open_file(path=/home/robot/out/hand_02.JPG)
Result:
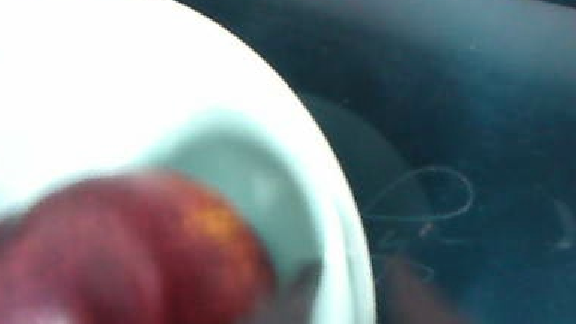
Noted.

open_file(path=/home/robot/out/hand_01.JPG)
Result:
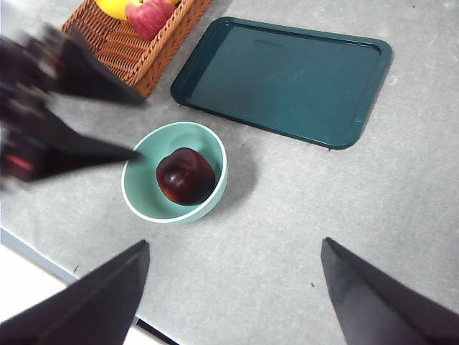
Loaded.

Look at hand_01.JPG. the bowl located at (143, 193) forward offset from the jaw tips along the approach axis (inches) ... 8.6
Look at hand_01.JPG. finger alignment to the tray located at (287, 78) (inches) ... right 2.7 / up 1.3
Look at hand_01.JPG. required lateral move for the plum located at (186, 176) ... left
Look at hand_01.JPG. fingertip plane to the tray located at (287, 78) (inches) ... 13.2
